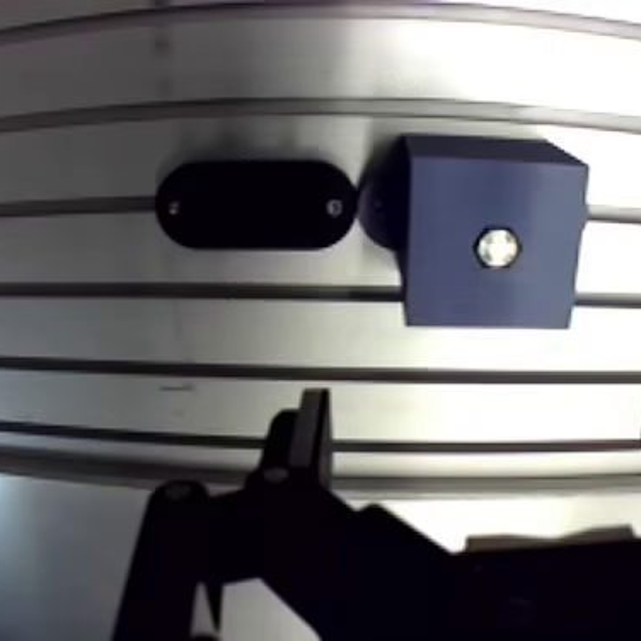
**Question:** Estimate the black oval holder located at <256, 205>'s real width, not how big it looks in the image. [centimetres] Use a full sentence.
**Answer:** Measured across, the black oval holder located at <256, 205> comes to 4.6 centimetres.

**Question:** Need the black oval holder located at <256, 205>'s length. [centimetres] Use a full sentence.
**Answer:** Physically, the black oval holder located at <256, 205> is about 10.4 centimetres in length.

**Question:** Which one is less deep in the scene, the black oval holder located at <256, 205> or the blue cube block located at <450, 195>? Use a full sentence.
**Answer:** Depth-wise, of the black oval holder located at <256, 205> and the blue cube block located at <450, 195>, the nearer is the blue cube block.

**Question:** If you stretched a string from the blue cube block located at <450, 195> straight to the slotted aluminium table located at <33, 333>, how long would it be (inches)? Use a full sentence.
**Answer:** Measured point to point, the blue cube block located at <450, 195> and the slotted aluminium table located at <33, 333> are 10.5 inches apart.

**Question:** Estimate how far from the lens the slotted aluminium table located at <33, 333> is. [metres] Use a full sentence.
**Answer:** The slotted aluminium table located at <33, 333> is at a depth of 0.362 metres.

